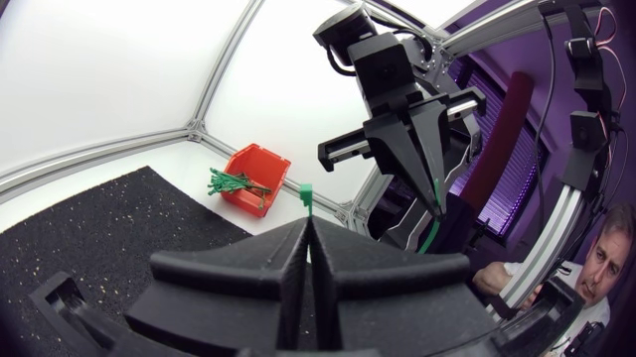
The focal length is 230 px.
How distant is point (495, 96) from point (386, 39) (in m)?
3.245

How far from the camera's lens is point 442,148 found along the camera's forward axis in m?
0.169

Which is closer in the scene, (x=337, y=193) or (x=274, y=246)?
(x=274, y=246)

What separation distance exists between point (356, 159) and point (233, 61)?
1.964 feet

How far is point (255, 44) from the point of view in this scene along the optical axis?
750mm

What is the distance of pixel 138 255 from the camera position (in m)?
0.257

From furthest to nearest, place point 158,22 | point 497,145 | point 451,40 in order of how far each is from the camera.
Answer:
point 497,145 > point 451,40 > point 158,22

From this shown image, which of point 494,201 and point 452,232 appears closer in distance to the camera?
point 452,232

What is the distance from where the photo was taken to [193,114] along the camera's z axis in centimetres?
79.4

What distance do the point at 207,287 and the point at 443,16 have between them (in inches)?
32.10

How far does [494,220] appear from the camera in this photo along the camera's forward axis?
2.493m

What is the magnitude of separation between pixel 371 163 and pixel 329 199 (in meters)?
0.209

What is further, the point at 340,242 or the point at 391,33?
the point at 391,33

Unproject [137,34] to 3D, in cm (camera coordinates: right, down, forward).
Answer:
(-40.0, -30.0, 34.8)

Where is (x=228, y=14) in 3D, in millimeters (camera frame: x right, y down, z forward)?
(-285, -522, 636)

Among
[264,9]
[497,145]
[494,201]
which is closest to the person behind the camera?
[264,9]

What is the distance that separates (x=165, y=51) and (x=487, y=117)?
10.754 feet

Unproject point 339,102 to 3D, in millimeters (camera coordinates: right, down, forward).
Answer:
(109, -211, 778)

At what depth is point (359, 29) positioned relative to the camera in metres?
0.187

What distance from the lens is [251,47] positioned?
0.753 m

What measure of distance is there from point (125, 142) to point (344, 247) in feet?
2.092

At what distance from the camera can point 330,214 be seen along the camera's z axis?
0.817m

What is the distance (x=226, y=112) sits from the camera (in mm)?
816
